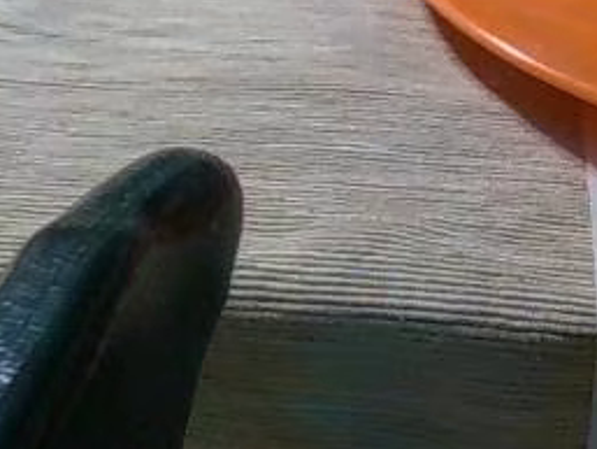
Where along the depth axis is the cloth at (147, 24), counting from the camera? No need to be exact.

approx. 22 centimeters

How far away does point (549, 194) sit from the point where this was shot? No need to be exact.

approx. 16 centimeters

I want to know how far point (507, 417) is from the camera. No need to be exact.

approx. 15 centimeters

Determine whether point (547, 56) is located at a distance greater than 28 centimeters from the camera.

no

Determine whether point (442, 203) is located at a distance greater than 40 centimeters from the camera.

no

What distance is point (270, 296) from the camera at? No need to be exact.

approx. 15 centimeters

What's the length of the vector from point (479, 329) to the cloth at (147, 24)? No need to be exact.

approx. 12 centimeters

How far into the scene is point (542, 247), counting from the camera? No need to be exact.

approx. 15 centimeters

